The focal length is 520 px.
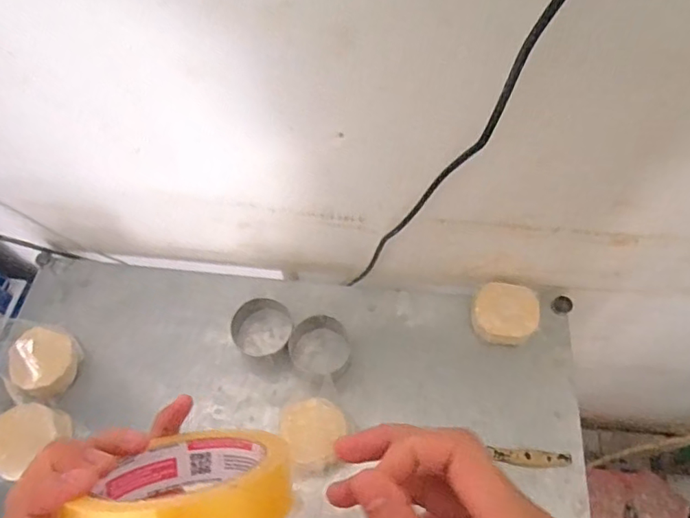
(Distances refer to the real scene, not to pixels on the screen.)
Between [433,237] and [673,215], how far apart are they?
0.26 meters

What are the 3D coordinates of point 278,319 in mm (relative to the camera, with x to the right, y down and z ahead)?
(-94, 85, 734)

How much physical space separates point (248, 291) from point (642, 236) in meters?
0.52

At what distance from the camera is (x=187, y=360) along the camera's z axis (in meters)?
0.73

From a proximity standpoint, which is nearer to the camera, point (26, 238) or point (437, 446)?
point (437, 446)

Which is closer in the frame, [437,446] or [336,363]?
[437,446]

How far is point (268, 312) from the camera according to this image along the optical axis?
2.382 ft

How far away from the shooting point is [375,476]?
0.22 m

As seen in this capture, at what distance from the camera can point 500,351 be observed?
27.62 inches

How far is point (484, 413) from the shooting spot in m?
0.68

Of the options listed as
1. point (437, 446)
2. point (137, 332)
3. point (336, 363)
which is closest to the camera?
point (437, 446)

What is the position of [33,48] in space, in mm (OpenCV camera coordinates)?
(-287, -194, 476)

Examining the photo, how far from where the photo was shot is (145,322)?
76.2 cm

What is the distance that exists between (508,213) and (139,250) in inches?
21.45

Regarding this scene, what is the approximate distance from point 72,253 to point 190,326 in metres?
0.23

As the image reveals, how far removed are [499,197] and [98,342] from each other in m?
0.59

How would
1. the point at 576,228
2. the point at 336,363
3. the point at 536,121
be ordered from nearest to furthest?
the point at 536,121 → the point at 576,228 → the point at 336,363

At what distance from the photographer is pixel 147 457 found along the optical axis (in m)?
0.27

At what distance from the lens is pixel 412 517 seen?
215 millimetres

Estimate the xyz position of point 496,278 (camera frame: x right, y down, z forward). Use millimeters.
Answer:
(209, 27, 715)

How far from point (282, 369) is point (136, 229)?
0.947 ft

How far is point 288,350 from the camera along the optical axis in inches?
28.34

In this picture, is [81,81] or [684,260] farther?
[684,260]
